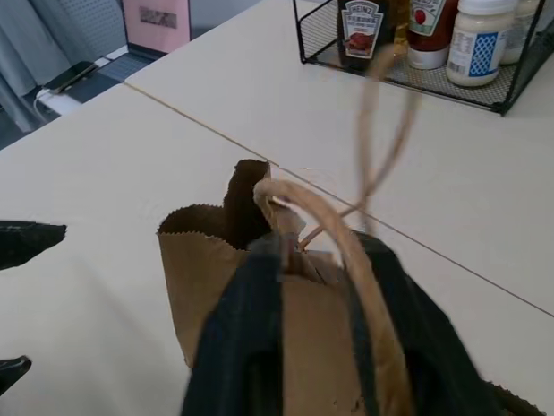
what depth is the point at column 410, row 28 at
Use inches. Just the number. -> 19
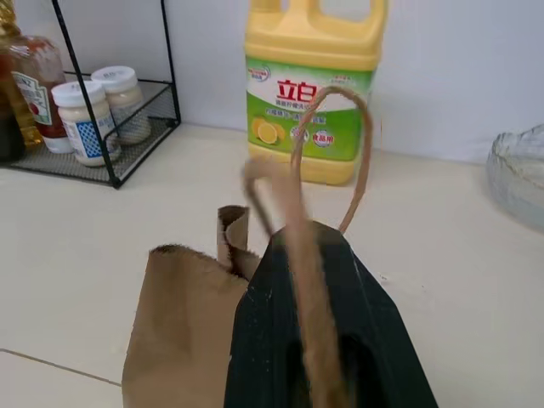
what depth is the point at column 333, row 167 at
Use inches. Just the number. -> 17
